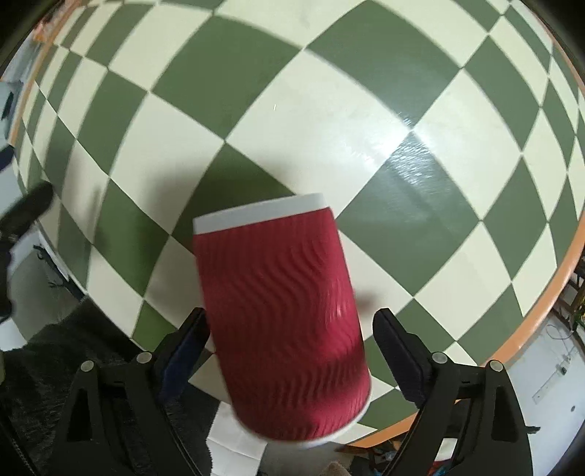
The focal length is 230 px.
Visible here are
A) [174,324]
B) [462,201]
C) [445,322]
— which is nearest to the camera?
[462,201]

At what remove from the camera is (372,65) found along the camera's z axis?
0.082m

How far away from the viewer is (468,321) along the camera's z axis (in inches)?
5.07

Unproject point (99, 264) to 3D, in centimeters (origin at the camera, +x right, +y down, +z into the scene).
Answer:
(-16.4, 1.4, 14.2)

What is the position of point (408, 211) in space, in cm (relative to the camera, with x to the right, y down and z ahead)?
(6.3, -1.9, 10.8)

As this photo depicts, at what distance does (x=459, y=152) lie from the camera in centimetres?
9.2

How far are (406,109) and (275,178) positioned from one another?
0.079 meters

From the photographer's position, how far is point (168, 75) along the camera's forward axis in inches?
3.51

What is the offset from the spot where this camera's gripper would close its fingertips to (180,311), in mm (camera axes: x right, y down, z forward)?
(-81, 9, 16)

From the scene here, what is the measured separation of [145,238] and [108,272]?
0.207 ft

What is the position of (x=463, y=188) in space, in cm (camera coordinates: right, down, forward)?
(10.1, -3.4, 9.9)

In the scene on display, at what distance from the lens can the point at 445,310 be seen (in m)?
0.127

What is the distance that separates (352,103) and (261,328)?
10.9 centimetres

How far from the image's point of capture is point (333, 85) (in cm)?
8.9

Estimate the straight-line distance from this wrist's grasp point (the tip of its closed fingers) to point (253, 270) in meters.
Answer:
0.060

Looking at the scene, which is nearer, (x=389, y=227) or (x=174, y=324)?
(x=389, y=227)

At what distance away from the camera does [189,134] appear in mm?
103

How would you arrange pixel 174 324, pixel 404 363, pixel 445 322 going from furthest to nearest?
pixel 174 324, pixel 445 322, pixel 404 363

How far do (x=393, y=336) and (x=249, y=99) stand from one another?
132mm

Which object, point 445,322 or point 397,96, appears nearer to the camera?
point 397,96

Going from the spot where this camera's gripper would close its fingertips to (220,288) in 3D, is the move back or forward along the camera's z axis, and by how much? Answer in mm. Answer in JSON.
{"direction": "back", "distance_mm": 49}

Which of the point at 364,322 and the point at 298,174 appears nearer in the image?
the point at 298,174

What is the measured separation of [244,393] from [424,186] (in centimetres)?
13.2

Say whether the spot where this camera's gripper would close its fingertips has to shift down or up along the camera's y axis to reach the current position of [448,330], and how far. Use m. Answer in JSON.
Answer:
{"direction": "down", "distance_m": 0.027}

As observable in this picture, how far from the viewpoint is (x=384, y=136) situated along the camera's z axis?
95 millimetres

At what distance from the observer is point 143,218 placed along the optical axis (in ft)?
0.404

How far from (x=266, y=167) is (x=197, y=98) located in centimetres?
5.7
